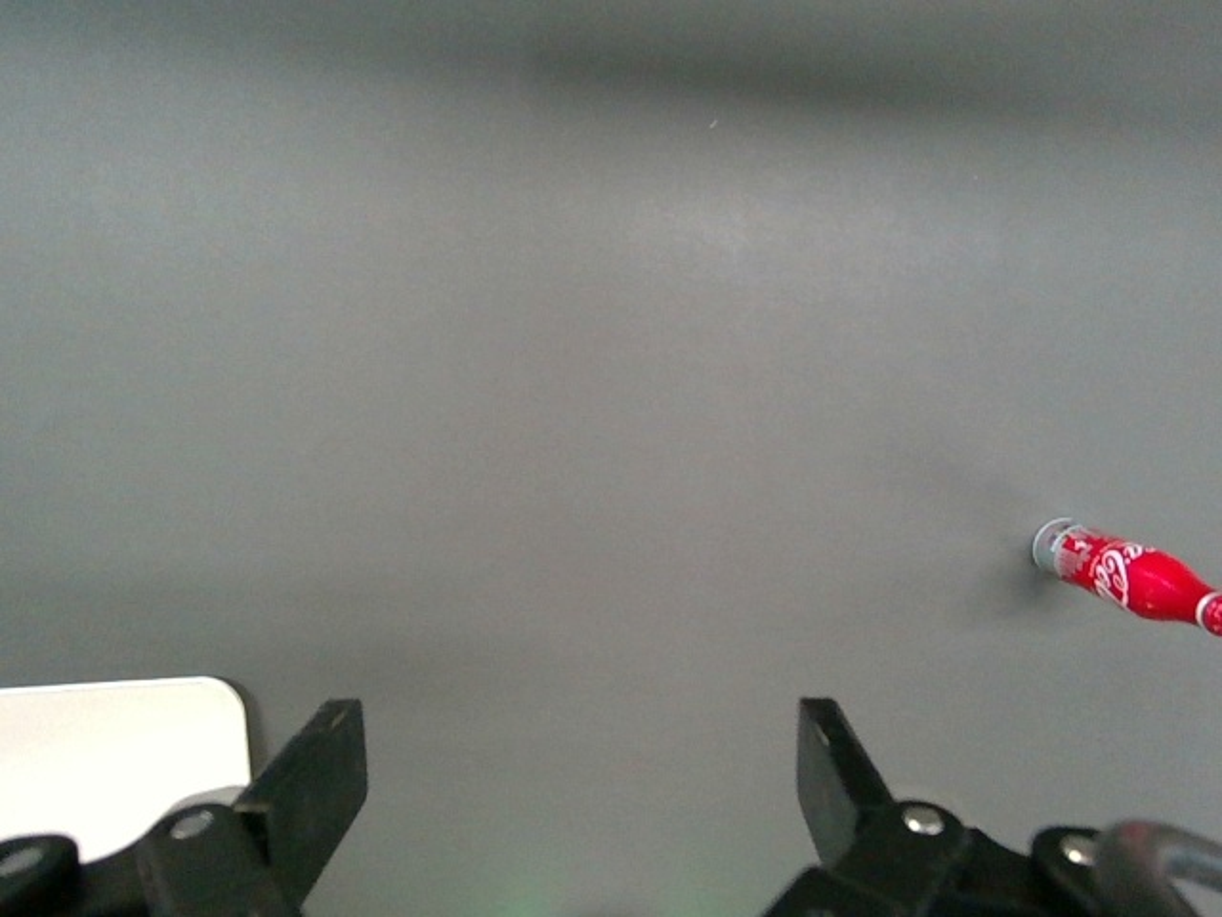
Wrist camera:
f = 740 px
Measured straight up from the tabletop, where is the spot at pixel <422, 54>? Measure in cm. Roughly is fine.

Its height is 0 cm.

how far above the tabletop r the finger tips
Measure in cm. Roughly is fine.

I'd estimate 45 cm.

